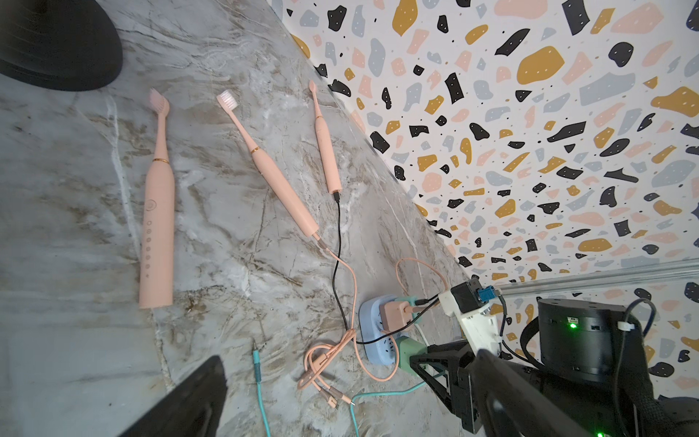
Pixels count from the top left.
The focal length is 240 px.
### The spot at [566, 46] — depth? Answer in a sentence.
The spot at [566, 46] sits 406 millimetres from the camera.

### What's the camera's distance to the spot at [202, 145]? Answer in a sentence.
From where the picture was taken, the spot at [202, 145] is about 299 millimetres away.

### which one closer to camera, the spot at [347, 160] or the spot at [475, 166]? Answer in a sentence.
The spot at [347, 160] and the spot at [475, 166] differ in depth, and the closer of them is the spot at [347, 160].

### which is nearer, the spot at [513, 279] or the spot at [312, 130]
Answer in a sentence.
Between the spot at [312, 130] and the spot at [513, 279], the nearer to the camera turns out to be the spot at [312, 130].

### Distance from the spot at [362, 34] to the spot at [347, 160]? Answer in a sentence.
distance from the spot at [347, 160] to the spot at [362, 34] is roughly 224 millimetres

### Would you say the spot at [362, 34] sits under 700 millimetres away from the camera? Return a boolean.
true

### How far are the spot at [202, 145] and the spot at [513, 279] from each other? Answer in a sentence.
From the spot at [202, 145] to the spot at [513, 279] it is 954 millimetres.

